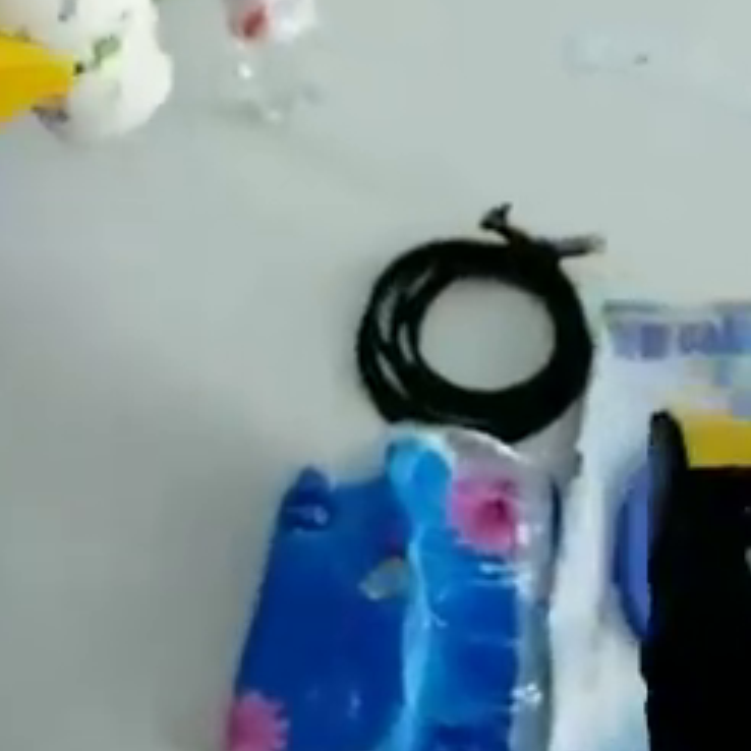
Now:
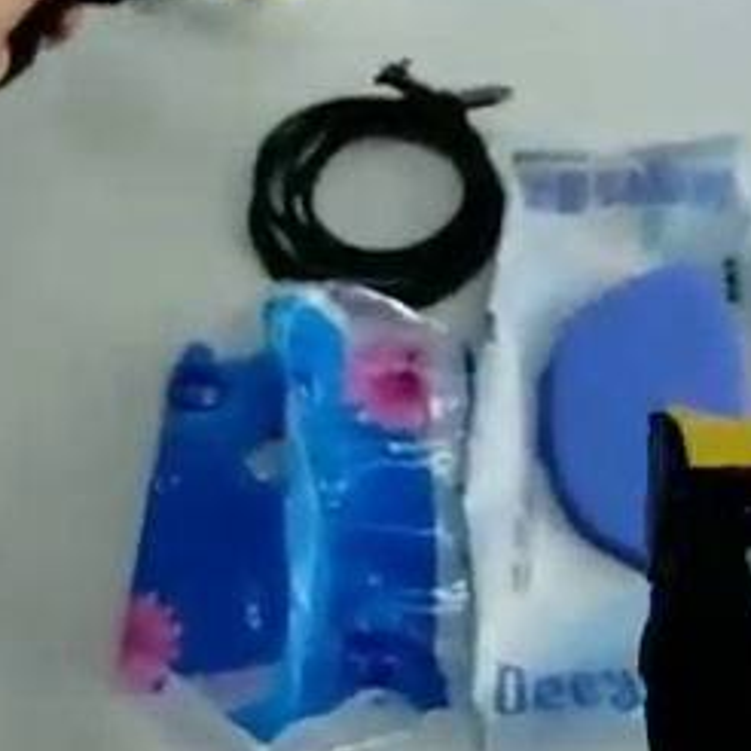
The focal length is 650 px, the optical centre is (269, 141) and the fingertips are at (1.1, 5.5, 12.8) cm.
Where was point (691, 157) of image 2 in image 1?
out of view
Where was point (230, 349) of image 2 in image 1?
[344, 477]
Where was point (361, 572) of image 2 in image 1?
[449, 675]
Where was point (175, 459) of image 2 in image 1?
[285, 572]
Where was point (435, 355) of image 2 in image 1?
[524, 487]
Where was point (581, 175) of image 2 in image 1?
[665, 327]
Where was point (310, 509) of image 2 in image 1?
[422, 627]
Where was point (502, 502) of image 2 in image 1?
[580, 617]
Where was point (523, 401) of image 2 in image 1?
[603, 530]
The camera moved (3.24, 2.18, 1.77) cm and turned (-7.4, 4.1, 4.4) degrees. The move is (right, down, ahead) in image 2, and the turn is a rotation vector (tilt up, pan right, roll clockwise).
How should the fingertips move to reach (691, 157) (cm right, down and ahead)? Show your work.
Match in image 1: out of view, so can't triangulate
Estimated depth ≈ 20.9 cm
Right of the camera ≈ 16.0 cm
Down from the camera ≈ 0.6 cm
Offset = (right, down, depth) - fingertips = (16.0, 0.6, 20.9) - (1.1, 5.5, 12.8) = (14.9, -4.9, 8.1) cm
Between the fingers? no
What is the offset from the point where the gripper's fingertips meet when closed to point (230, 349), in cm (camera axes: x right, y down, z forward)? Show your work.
Match in image 1: (344, 477)
Lens distortion: too large to triangulate
Estimated depth ≈ 21.8 cm
Right of the camera ≈ -1.3 cm
Down from the camera ≈ 7.3 cm
Offset = (right, down, depth) - fingertips = (-1.3, 7.3, 21.8) - (1.1, 5.5, 12.8) = (-2.4, 1.8, 9.0) cm
Between the fingers? no
